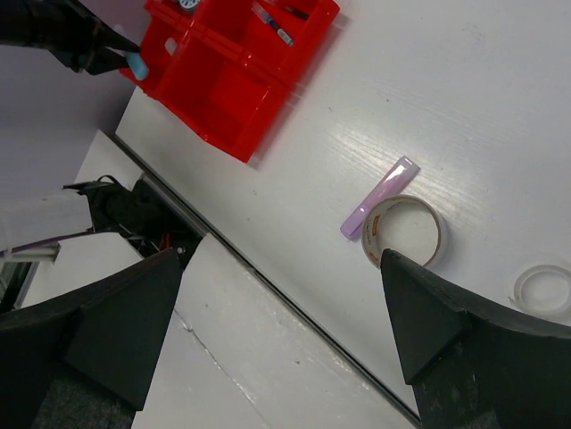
Operator: What's the range from the camera to the spot at (285,111)? A rough figure will do.
Robot: 506 mm
Operator: How far is the spot at (543,222) from where the picture was taken? A rough figure will do.
Robot: 334 mm
Operator: How much distance separates the camera from the spot at (98,206)? A rough figure will do.
Robot: 482 mm
